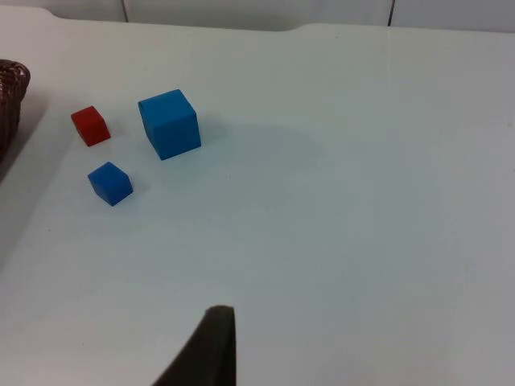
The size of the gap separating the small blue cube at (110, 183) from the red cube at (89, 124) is 69 mm.
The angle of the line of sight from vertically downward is 42 deg.
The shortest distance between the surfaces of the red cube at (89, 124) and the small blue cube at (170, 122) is 49 mm.
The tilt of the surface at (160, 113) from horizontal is 1 deg.
